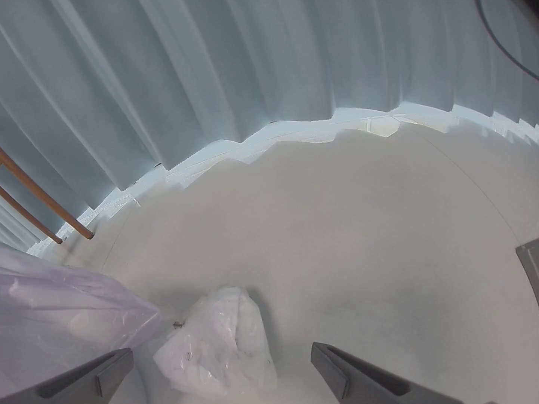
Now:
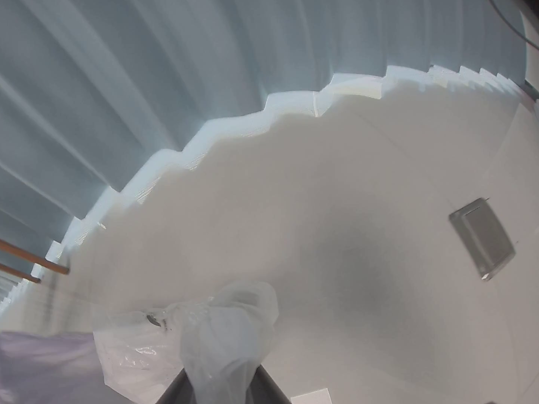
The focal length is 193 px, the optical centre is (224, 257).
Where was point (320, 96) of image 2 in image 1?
[388, 119]
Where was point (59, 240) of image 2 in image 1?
[94, 206]
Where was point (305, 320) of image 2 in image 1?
[362, 337]
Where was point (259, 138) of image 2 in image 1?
[324, 144]
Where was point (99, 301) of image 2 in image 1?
[114, 270]
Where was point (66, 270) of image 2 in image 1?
[91, 235]
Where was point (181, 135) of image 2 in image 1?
[245, 127]
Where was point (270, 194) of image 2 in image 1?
[334, 194]
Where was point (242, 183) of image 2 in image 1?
[303, 180]
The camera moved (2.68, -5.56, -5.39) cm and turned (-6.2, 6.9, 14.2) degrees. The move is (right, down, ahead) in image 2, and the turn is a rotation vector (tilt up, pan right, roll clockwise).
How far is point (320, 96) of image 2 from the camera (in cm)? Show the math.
In image 1: (388, 119)
Lens distortion: too large to triangulate
Depth by eye ≈ 39.3 cm
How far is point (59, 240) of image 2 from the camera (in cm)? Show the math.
In image 1: (94, 206)
Lens distortion: too large to triangulate
Depth by eye ≈ 61.2 cm
